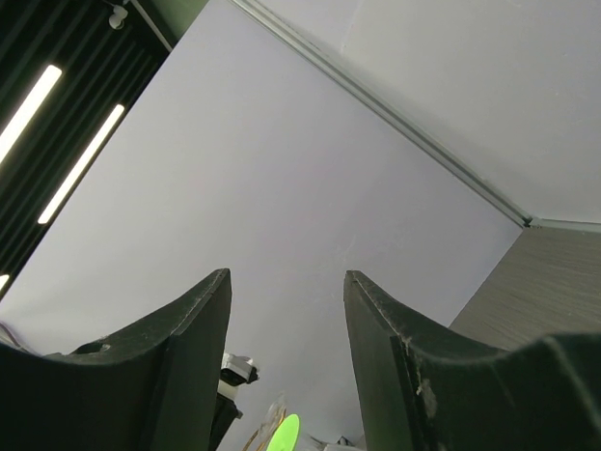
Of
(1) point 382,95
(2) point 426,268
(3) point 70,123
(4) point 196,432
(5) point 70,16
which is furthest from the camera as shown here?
(3) point 70,123

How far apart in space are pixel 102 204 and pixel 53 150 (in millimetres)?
2193

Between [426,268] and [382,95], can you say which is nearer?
[382,95]

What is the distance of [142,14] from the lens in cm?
240.9

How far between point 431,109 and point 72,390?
2.742 feet

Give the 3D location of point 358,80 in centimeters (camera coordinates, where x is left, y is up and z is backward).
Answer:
(-13.6, 34.2, -90.1)

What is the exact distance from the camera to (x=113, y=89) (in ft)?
9.369

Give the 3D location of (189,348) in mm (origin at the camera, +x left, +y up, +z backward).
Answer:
(26, -29, -88)

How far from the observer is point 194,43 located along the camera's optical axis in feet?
2.974

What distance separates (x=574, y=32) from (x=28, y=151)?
2873mm

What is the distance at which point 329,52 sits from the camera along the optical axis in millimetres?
874

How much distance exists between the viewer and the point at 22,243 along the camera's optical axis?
2925 millimetres

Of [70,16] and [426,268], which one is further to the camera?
[70,16]

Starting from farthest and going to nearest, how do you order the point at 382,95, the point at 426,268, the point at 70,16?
the point at 70,16, the point at 426,268, the point at 382,95

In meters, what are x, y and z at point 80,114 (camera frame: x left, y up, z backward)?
(1.575, 0.794, -2.664)

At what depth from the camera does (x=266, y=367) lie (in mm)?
960

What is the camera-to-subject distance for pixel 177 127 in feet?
3.004

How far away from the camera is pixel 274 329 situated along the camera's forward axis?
0.957 metres

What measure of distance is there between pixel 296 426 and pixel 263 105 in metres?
0.730

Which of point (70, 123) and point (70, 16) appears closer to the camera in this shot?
point (70, 16)

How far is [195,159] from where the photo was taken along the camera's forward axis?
92.3 cm

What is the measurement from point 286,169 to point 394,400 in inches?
34.55

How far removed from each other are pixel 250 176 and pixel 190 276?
29.1 cm
